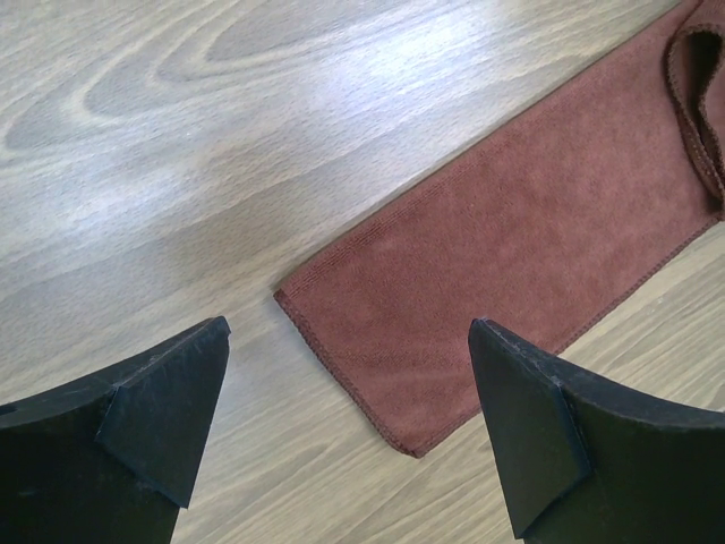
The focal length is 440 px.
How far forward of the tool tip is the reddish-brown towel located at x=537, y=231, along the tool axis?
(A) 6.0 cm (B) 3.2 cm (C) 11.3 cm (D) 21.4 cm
C
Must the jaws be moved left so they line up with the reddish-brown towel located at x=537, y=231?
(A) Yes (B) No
B
